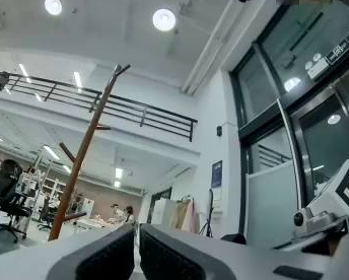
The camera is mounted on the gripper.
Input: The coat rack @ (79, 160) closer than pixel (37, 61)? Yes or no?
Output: yes
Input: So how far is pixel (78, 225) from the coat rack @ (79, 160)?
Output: Estimated: 4.68 m.
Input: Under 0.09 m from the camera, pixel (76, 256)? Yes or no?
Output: yes
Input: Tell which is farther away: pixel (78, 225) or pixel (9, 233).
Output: Pixel (78, 225) is further.
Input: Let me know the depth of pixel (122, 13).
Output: 3.13 m from the camera.
